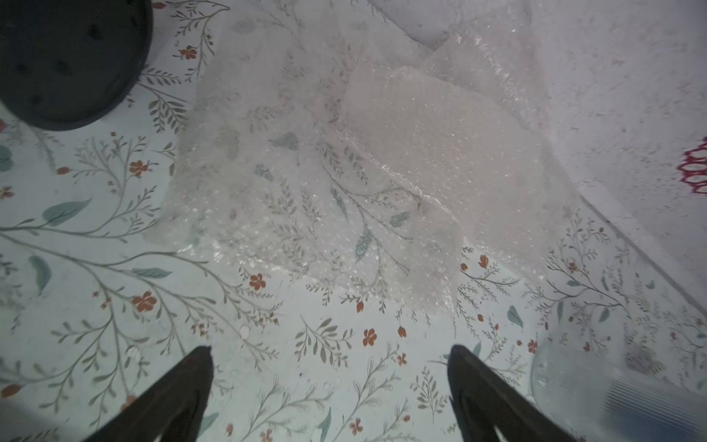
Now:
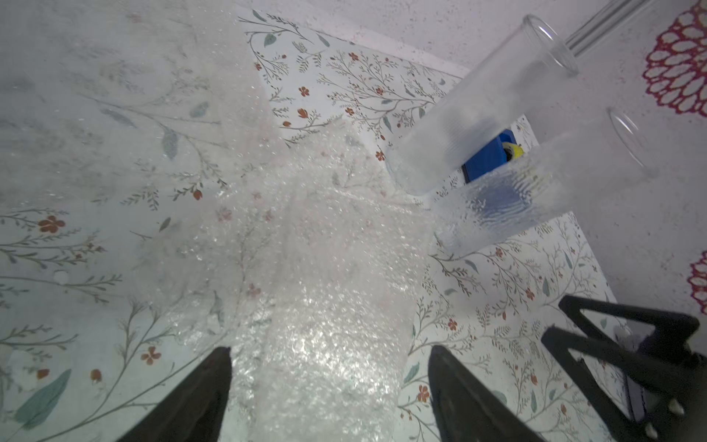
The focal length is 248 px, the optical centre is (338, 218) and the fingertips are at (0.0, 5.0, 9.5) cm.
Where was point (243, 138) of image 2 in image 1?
[424, 265]
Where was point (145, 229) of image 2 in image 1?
[310, 320]
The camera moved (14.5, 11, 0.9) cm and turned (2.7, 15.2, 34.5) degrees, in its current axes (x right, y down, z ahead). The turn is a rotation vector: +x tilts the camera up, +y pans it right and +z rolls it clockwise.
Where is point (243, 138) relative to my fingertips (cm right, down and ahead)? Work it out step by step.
In image 1: (424, 265)
Lens distortion: small
Corrected for the turn = (424, 265) rotated by (-2.7, -15.2, -34.5) degrees = (373, 238)
Disparity in x = 373 − 243 = 130 px
Pixels from centre = 373 − 338 = 35 px
Depth = (focal length × move right − pixels from centre × move ahead) ÷ disparity = (248 × 14.5 − 35 × 0.9) ÷ 130 = (3596 − 31.5) ÷ 130 = 3564.5 ÷ 130 = 27.4 cm
Right of the camera ≈ -10.5 cm
Down from the camera ≈ -8.4 cm
From the fingertips = (right, down, depth) − fingertips = (-10.5, -8.4, 27.4) − (0.0, 5.0, 9.5) = (-10.5, -13.4, 17.9) cm
Is that point where the fingertips would close? no
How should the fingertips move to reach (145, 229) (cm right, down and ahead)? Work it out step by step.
In image 1: (310, 320)
Lens distortion: small
Corrected for the turn = (310, 320) rotated by (-2.7, -15.2, -34.5) degrees = (315, 354)
Disparity in x = 315 − 145 = 170 px
Pixels from centre = 315 − 338 = -23 px
Depth = (focal length × move right − pixels from centre × move ahead) ÷ disparity = (248 × 14.5 − (-23) × 0.9) ÷ 170 = (3596 − (-20.7)) ÷ 170 = 3616.7 ÷ 170 = 21.3 cm
Right of the camera = (x − centre x) × depth ÷ focal length = (145 − 338) × 21.3 ÷ 248 = -16.6 cm
Down from the camera = (y − centre y) × depth ÷ focal length = (229 − 218) × 21.3 ÷ 248 = 0.9 cm
From the fingertips = (right, down, depth) − fingertips = (-16.6, 0.9, 21.3) − (0.0, 5.0, 9.5) = (-16.6, -4.1, 11.8) cm
Is that point where the fingertips would close? no
